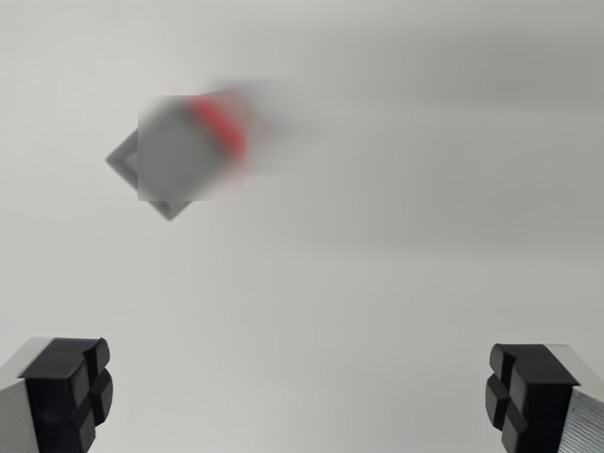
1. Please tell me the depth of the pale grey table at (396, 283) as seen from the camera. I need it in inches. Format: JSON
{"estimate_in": 17.8}
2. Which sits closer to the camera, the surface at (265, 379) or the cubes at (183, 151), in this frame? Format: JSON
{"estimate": "cubes at (183, 151)"}
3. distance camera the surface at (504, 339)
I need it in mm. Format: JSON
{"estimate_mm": 473}
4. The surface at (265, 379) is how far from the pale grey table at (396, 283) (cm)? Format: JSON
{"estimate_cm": 16.6}
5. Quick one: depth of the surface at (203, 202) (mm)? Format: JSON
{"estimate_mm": 422}
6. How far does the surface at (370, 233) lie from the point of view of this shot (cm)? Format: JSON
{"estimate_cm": 43.5}
